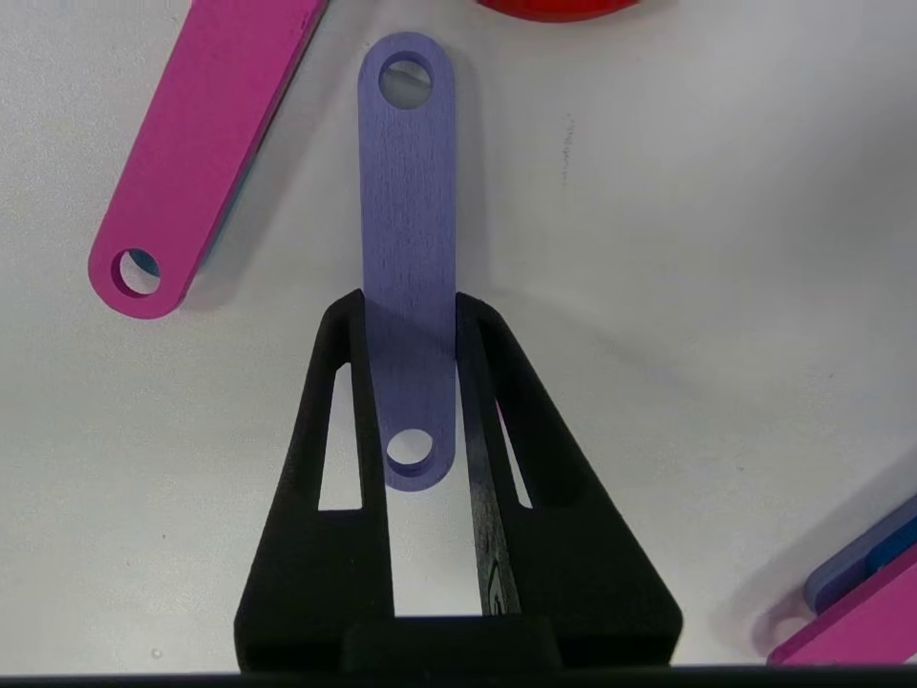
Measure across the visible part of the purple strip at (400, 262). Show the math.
Real size ~ 1.7 cm
Edge pixels: (362, 263), (455, 261)
Size in the image = sqrt((455 - 362)**2 + (263 - 261)**2) = 93 px
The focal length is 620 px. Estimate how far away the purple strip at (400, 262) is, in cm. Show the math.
Distance from the camera = focal length * real size / size in the image = 620 * 1.7 / 93 = 11.3 cm
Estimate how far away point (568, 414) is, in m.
0.14
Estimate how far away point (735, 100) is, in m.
0.12
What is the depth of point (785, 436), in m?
0.14
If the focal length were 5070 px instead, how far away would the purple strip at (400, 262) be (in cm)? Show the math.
Distance from the camera = focal length * real size / size in the image = 5070 * 1.7 / 93 = 92.7 cm
